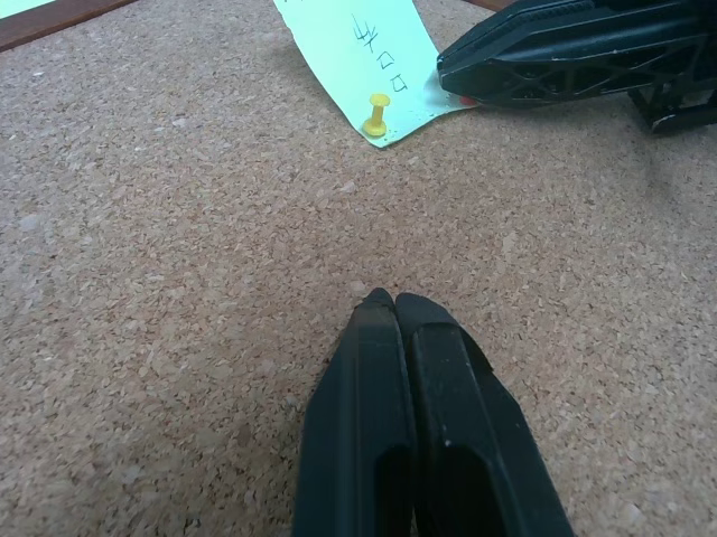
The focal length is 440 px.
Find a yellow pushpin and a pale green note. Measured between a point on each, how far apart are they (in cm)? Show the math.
Yellow pushpin: at (374, 128), depth ≈ 14.5 cm
Pale green note: at (364, 47), depth ≈ 15.7 cm
Difference across the image ≈ 3.4 cm
Depth difference = 15.7 − 14.5 = 1.2 cm
Straight-line distance = √(difference across the image² + depth difference²) = √(3.4² + 1.2²) = 3.6 cm
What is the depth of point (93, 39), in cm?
16.9
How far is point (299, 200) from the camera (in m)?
0.126
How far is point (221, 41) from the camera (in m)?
0.175
